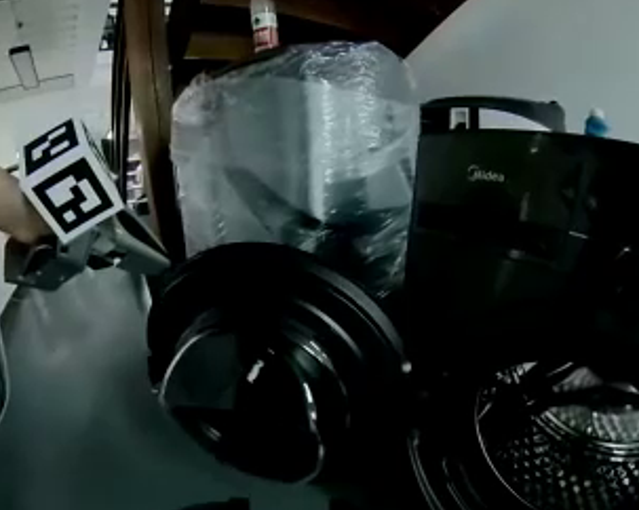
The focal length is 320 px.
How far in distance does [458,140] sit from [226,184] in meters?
0.58

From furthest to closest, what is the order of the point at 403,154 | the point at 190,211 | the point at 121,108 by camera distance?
the point at 121,108 > the point at 190,211 > the point at 403,154

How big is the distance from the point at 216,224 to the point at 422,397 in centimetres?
68.5

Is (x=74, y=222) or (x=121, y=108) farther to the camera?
(x=121, y=108)

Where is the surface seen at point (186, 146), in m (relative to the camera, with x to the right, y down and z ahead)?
(-0.371, -0.326, 0.892)

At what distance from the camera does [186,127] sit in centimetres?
87.3

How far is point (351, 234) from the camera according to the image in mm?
776

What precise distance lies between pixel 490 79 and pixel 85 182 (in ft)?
5.98

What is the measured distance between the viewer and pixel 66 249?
250mm

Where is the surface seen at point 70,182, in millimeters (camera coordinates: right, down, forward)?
(-198, -71, 224)

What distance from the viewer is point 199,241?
96.2 cm

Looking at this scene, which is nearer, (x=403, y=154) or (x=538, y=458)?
(x=538, y=458)

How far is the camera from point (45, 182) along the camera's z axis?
0.21 m

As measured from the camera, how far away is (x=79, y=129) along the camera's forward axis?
0.754 ft

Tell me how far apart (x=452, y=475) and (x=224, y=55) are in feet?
5.62

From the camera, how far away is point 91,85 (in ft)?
12.61

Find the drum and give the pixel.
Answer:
(602, 437)

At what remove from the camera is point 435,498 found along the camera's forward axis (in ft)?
1.42
